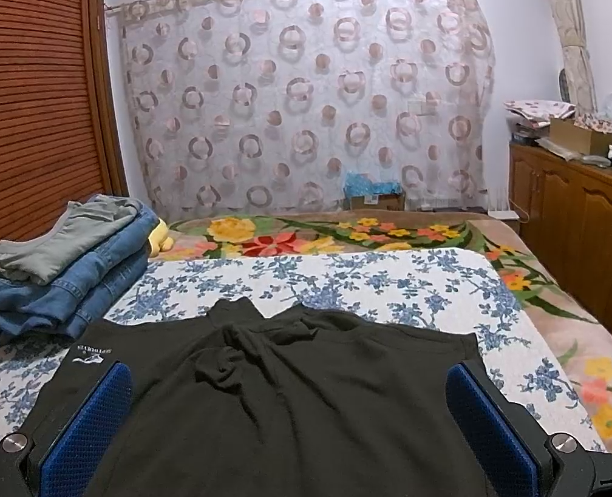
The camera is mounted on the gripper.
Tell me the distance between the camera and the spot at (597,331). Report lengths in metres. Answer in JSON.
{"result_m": 0.632}
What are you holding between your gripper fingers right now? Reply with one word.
Nothing
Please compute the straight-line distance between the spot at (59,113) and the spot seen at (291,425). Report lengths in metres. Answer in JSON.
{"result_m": 1.267}
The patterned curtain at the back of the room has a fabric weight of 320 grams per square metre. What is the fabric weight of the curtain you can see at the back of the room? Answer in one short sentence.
The curtain's fabric weight is 320 grams per square metre.
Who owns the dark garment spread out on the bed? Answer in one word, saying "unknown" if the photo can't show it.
Unknown
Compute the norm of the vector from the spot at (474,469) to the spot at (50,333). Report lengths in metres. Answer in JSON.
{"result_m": 0.451}
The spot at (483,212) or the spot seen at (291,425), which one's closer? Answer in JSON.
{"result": "spot seen at (291,425)"}
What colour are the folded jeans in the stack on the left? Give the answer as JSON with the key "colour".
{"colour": "blue"}
